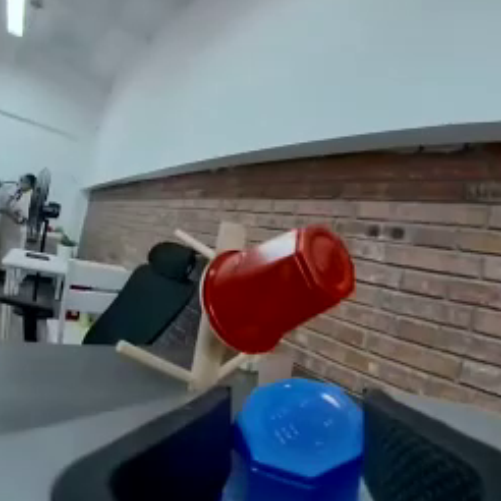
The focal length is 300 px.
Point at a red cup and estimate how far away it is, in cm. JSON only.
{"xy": [257, 294], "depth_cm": 17.2}
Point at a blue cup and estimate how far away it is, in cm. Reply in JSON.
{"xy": [284, 499], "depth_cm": 8.4}
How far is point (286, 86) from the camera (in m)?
1.015
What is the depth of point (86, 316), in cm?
158.0
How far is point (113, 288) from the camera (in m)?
1.404
